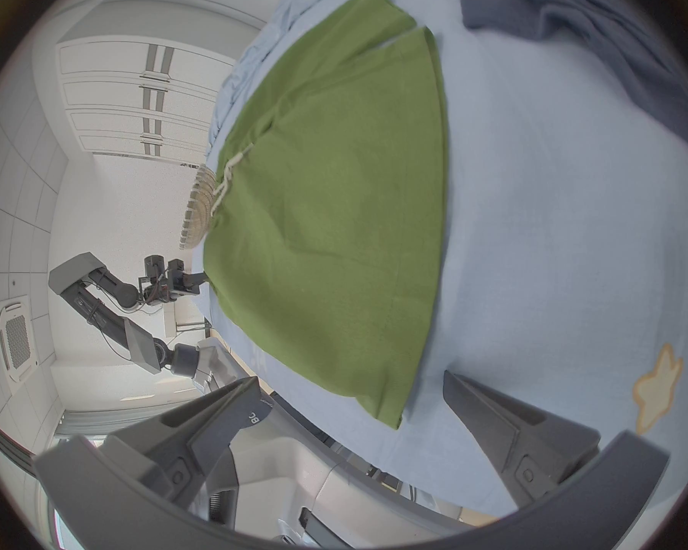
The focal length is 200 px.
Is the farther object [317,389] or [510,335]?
[317,389]

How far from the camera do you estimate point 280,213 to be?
0.175m

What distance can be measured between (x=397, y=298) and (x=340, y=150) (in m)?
0.120

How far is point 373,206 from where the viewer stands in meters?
0.118

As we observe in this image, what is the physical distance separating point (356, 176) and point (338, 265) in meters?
0.063

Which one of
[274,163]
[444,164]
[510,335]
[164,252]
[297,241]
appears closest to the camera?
[510,335]

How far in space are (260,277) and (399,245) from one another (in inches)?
5.68

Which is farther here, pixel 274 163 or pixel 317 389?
pixel 274 163

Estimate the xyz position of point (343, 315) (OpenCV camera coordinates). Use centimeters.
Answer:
(0.0, 2.6, 12.8)

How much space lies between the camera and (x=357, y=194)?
0.127 meters

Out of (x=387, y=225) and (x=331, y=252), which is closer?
(x=387, y=225)

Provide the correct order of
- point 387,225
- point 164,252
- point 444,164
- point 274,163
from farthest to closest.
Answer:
point 164,252 → point 274,163 → point 387,225 → point 444,164

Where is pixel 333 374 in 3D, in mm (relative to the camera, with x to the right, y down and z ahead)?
(-7, 67, 124)

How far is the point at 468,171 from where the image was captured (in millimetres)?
78

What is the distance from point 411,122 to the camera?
9.9 cm

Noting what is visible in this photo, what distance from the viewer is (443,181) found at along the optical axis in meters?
0.087

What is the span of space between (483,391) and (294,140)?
230mm

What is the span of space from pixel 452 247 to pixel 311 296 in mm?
103

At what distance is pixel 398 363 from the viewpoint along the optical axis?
100 millimetres

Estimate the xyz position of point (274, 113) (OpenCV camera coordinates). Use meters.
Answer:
(-0.083, -0.193, 0.190)

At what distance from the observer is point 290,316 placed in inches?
6.24

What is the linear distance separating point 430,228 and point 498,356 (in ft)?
0.216

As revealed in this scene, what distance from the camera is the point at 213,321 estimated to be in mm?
451
